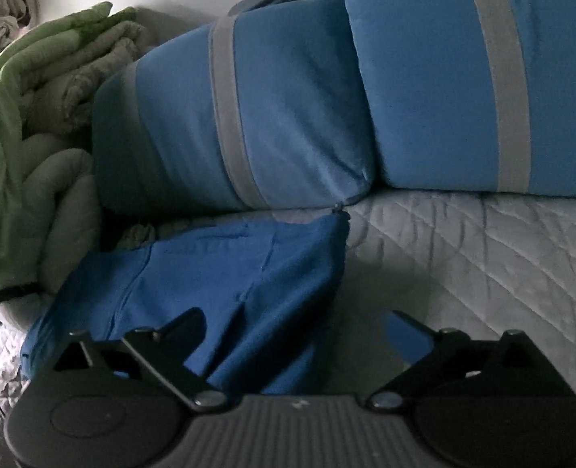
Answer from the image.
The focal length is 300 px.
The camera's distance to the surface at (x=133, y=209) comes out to 0.556 metres.
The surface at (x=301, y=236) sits 0.291 metres from the camera.
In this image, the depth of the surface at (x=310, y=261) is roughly 0.242 metres.
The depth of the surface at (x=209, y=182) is 0.484 metres.
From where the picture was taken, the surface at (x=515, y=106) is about 0.254 metres away.
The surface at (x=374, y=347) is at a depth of 0.258 metres.
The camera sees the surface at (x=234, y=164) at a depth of 0.454 metres.
